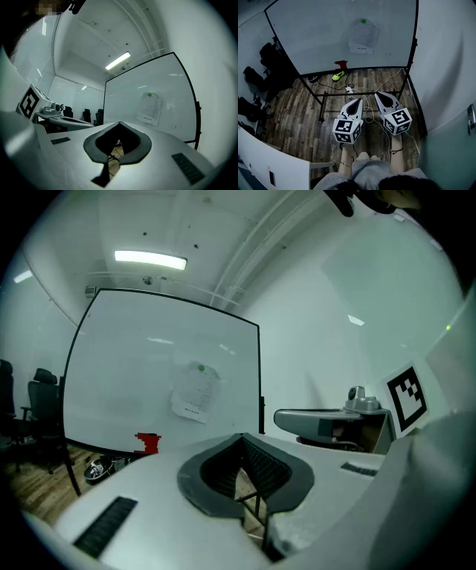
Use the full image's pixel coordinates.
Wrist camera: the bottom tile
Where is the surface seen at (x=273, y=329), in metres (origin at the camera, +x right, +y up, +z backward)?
(0.446, 0.613, -1.303)

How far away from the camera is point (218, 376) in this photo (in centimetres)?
64.2

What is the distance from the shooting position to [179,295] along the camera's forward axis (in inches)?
85.12

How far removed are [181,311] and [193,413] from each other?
601mm

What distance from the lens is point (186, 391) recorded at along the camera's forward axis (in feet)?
1.779

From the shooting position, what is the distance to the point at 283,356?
1.141 meters

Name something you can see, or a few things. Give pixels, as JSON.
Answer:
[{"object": "ceiling strip light", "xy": [150, 260]}]

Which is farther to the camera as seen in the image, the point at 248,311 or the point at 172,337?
the point at 248,311

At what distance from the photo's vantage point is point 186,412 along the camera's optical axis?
1.723 ft

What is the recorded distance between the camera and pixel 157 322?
0.502 meters

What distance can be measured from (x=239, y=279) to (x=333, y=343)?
1937mm

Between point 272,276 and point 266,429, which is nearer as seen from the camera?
point 266,429

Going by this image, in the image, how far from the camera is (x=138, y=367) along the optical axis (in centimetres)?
44.0

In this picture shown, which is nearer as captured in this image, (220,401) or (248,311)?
(220,401)

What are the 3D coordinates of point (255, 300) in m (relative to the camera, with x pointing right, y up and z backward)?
(0.299, 1.374, -1.712)

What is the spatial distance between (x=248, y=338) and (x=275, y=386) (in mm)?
630

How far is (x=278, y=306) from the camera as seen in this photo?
4.201ft

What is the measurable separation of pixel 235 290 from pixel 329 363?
2192 mm
